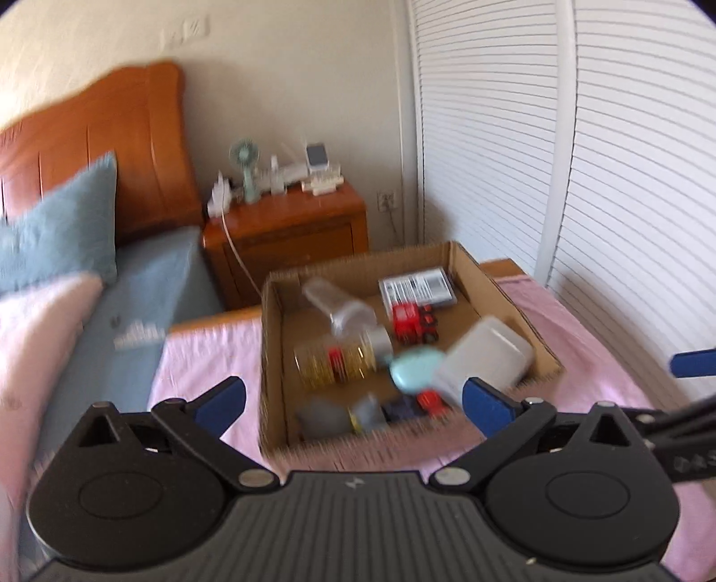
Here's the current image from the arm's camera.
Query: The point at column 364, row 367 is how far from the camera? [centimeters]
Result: 30.8 centimeters
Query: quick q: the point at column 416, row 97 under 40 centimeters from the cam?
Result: no
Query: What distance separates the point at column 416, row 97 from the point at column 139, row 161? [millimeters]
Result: 1000 millimeters
